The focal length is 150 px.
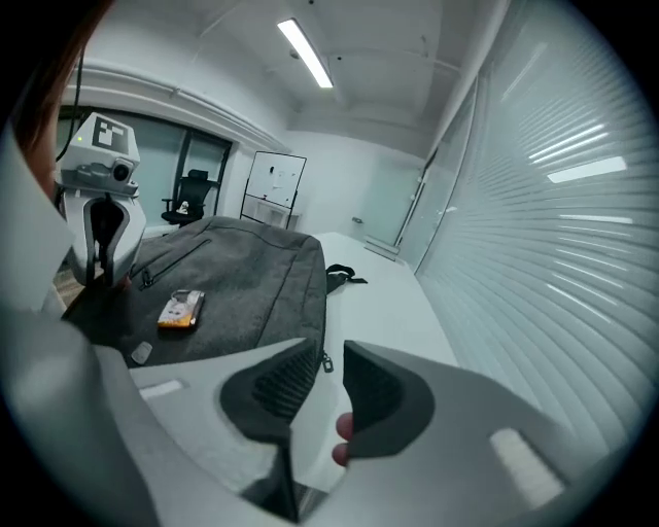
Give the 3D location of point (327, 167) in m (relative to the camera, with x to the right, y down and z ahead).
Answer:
(-0.086, -1.923, 2.812)

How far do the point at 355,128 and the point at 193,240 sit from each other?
3499mm

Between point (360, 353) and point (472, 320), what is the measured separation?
1.258 feet

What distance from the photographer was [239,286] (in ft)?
0.687

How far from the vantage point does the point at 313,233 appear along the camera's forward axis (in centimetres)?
322.7

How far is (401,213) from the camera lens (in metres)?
2.563

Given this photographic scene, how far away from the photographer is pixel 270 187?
8.546ft

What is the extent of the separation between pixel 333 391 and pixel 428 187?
181.4cm

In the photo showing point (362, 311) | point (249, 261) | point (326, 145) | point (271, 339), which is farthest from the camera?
point (326, 145)

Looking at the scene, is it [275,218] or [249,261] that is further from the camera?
[275,218]

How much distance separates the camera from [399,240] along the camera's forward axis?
2.611 m

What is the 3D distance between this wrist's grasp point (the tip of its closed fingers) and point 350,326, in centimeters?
17.7

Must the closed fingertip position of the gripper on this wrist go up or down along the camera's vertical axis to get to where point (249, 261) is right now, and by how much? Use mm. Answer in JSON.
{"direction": "up", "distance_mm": 56}

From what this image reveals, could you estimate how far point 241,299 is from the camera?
7.46 inches

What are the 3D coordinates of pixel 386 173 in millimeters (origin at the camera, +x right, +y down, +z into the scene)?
(979, -1626, 2492)

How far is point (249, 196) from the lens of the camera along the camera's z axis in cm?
280.1

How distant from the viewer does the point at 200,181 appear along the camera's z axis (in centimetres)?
195.1

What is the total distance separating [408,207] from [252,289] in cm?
289.6

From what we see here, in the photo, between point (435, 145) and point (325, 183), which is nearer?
point (435, 145)

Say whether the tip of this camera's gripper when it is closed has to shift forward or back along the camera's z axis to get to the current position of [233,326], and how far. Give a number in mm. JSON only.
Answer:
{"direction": "forward", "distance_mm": 38}

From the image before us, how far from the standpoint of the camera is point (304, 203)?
313.8 centimetres

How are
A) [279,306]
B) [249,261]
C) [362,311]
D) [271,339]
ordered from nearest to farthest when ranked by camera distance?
[271,339]
[279,306]
[249,261]
[362,311]

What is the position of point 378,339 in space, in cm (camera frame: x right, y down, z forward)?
(8.2, 13.5, 25.5)

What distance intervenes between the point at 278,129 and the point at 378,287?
3966 mm

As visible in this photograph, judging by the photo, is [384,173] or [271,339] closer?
[271,339]

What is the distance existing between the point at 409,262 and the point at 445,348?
2.769 feet

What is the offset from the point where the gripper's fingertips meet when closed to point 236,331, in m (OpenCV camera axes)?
(-0.094, 0.019, 0.034)
